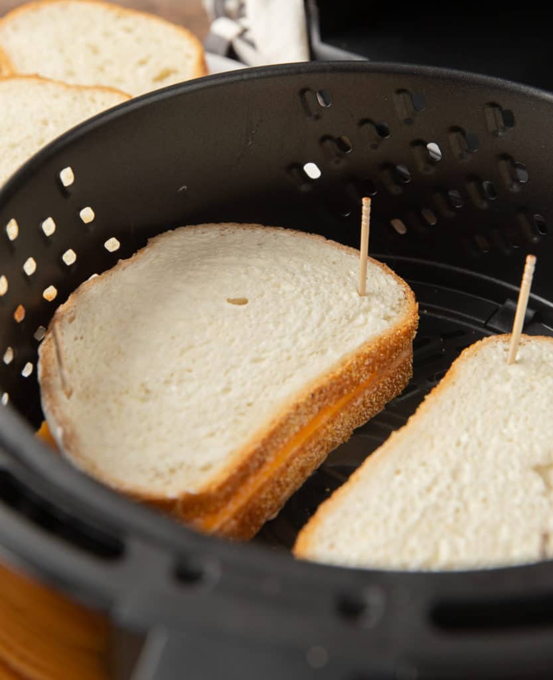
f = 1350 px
Checking: how far is the wooden toothpick at (522, 307) from my camera right now, in centimeters?
Answer: Around 43.2 cm
Checking: how far is the bread slice at (224, 368) from my camera right now, in centimeters?
Answer: Around 44.7 cm
Checking: how far is point (188, 399) from my camera right now, in centimeters?
Answer: Around 43.6 cm
Checking: how far is point (22, 300) from my camera right now, in centimeters?
Answer: Around 45.0 cm
